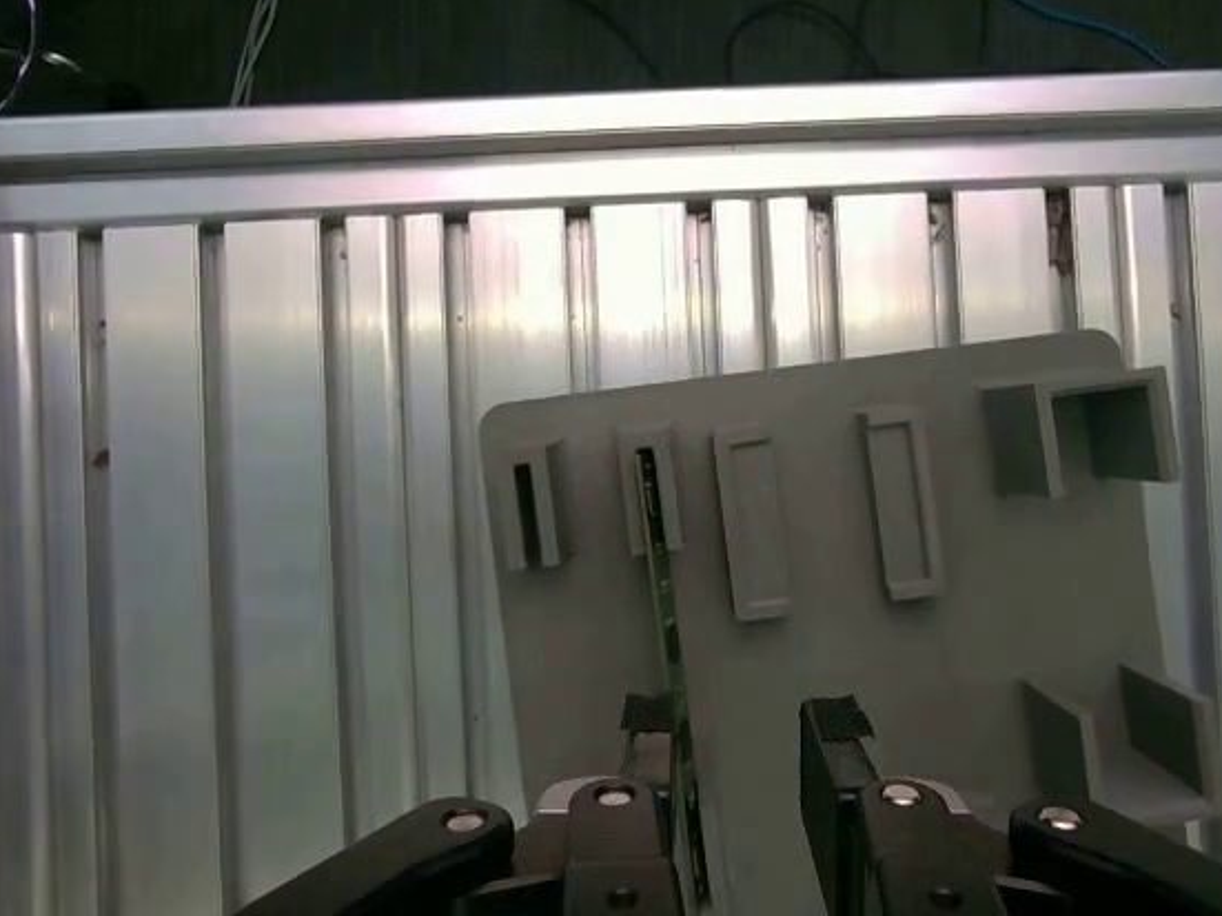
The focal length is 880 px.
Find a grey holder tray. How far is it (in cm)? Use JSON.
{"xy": [954, 675], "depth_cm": 27.6}
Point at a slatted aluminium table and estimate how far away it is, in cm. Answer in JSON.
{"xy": [247, 586], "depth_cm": 28.1}
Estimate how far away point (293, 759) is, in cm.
28.0
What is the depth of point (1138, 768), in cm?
25.9
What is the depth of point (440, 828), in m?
0.100
